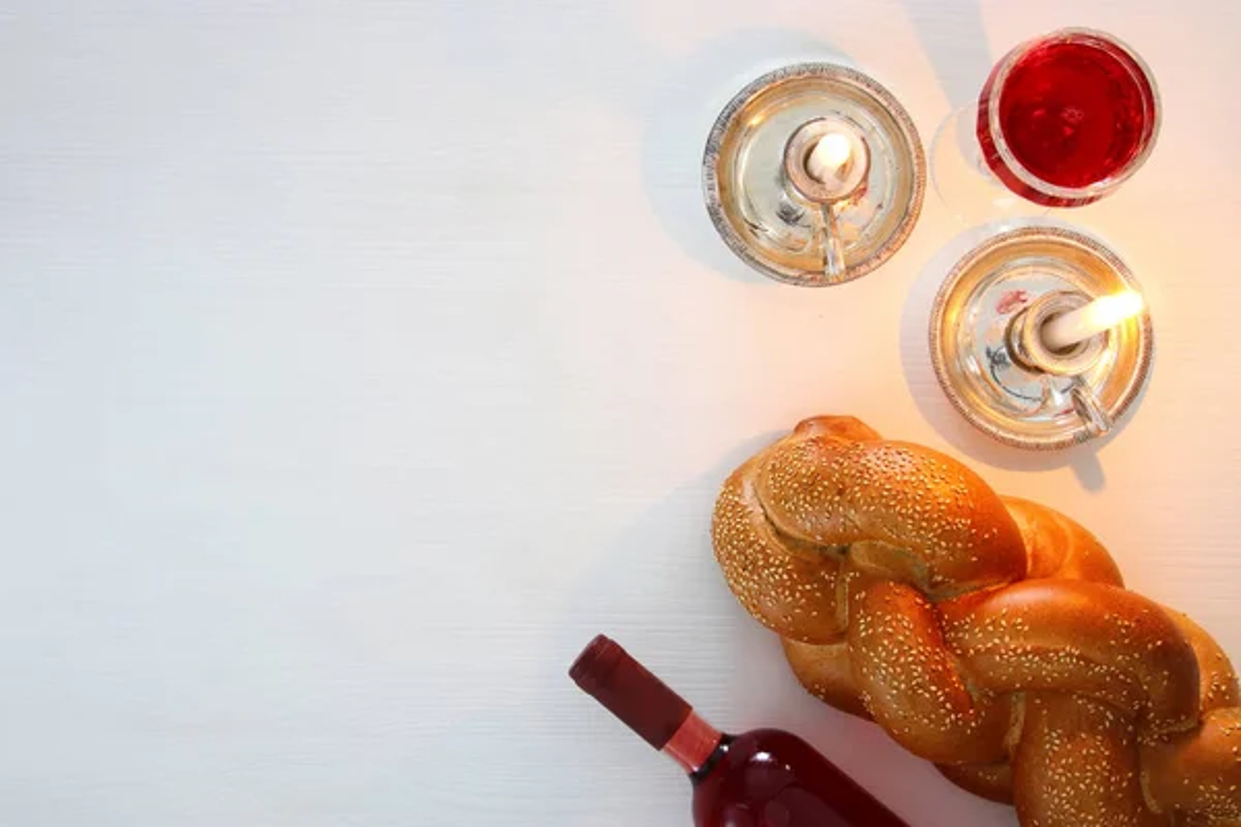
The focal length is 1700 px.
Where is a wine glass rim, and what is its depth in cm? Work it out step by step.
Position in the image: (1022, 168)
Endpoints: (1049, 195), (1099, 29)
Apparent size = sqrt((1099 - 1049)^2 + (195 - 29)^2) = 173 px
True size ≈ 8.2 cm
Distance from the camera = focal length * true size / apparent size = 1700 * 8.2 / 173 = 80.6 cm
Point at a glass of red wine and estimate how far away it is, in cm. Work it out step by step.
Position in the image: (1049, 129)
Endpoints: (940, 193), (1148, 69)
Apparent size = sqrt((1148 - 940)^2 + (193 - 69)^2) = 242 px
True size ≈ 11.7 cm
Distance from the camera = focal length * true size / apparent size = 1700 * 11.7 / 242 = 82.2 cm
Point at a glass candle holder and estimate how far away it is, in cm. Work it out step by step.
Position in the image: (1018, 348)
Endpoints: (987, 240), (1086, 439)
Apparent size = sqrt((1086 - 987)^2 + (439 - 240)^2) = 222 px
True size ≈ 11.2 cm
Distance from the camera = focal length * true size / apparent size = 1700 * 11.2 / 222 = 85.8 cm
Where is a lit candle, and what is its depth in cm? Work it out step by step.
Position in the image: (1091, 319)
Endpoints: (1043, 342), (1140, 298)
Apparent size = sqrt((1140 - 1043)^2 + (342 - 298)^2) = 107 px
True size ≈ 4.9 cm
Distance from the camera = focal length * true size / apparent size = 1700 * 4.9 / 107 = 77.9 cm
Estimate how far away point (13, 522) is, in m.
0.858
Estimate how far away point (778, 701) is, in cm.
85.7
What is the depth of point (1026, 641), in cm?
74.3
